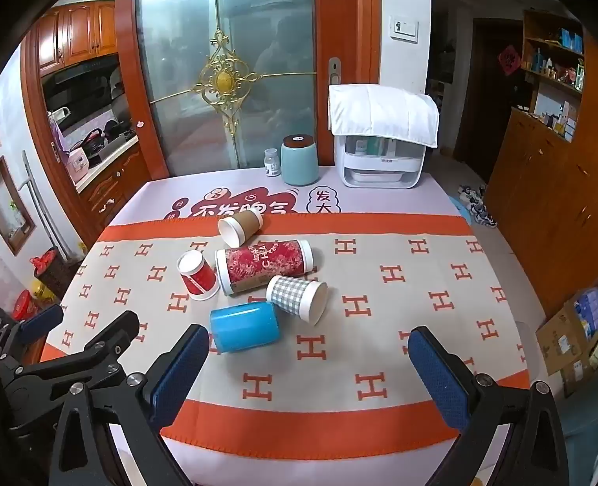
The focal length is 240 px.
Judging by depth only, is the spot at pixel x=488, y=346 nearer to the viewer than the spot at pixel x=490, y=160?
yes
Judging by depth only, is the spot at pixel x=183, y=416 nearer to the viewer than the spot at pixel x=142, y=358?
yes
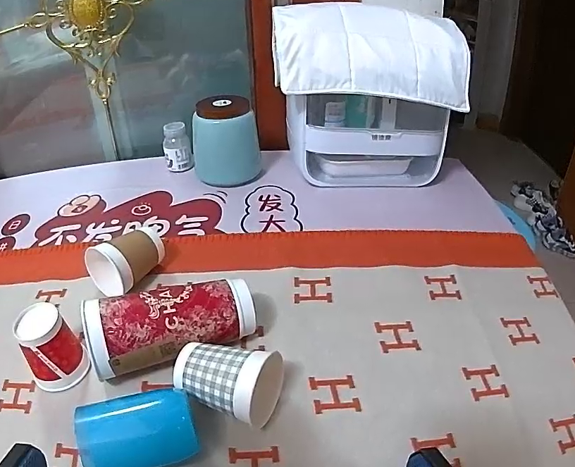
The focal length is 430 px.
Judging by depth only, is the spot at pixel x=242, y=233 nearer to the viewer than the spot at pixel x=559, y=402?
no
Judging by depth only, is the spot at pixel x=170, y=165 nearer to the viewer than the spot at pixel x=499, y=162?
yes
